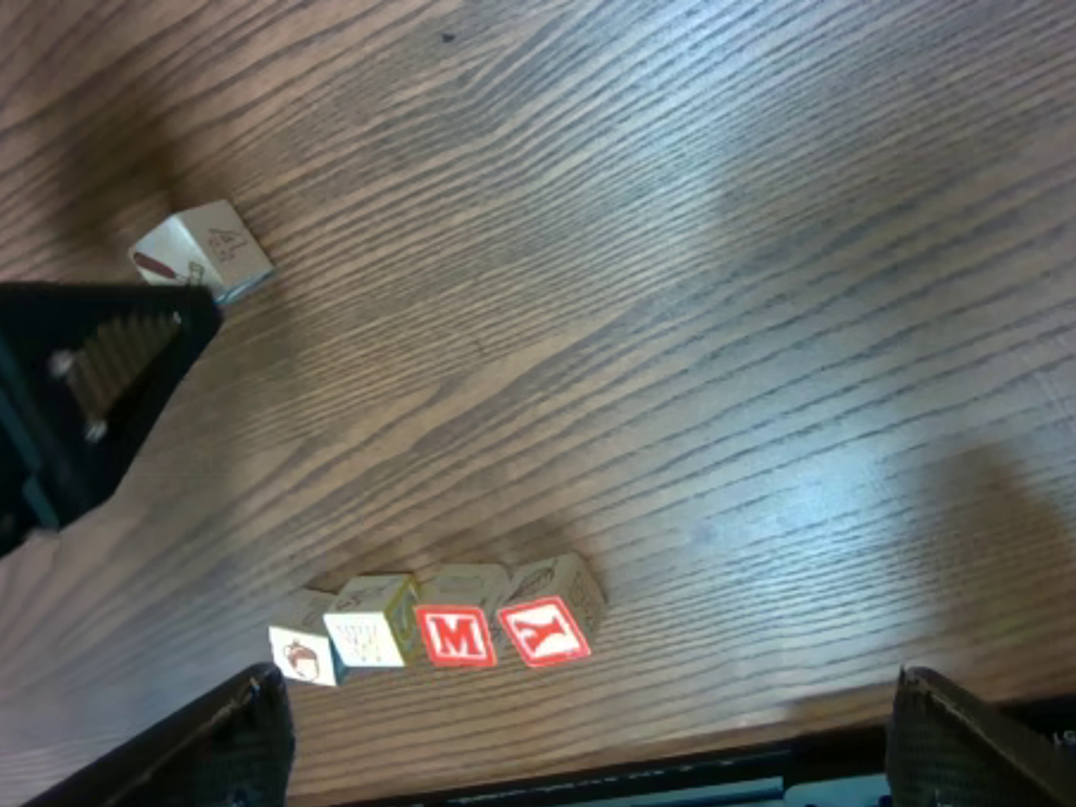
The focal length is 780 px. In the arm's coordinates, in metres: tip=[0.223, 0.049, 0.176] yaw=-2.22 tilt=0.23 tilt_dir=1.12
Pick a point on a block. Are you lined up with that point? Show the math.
Block: at (367, 617)
Where the gripper would land: (714, 280)
Error right in the picture ~ -0.131 m
Error up in the picture ~ -0.145 m
Picture right, in the arm's axes = (cos(yaw), sin(yaw)) = (cos(-2.22), sin(-2.22)) = (-0.605, -0.797)
Picture up, in the arm's axes = (-sin(yaw), cos(yaw)) = (0.797, -0.605)
Move = error right * picture right + error up * picture up = -0.131 * (-0.605, -0.797) + (-0.145) * (0.797, -0.605) = (-0.036, 0.192) m
New position = tip + move = (0.223, 0.049) + (-0.036, 0.192) = (0.187, 0.241) m
Distance to move = sqrt((-0.036)**2 + 0.192**2) = 0.195 m
Lined up (within 0.02 m)? 0.195 >= 0.02, so no
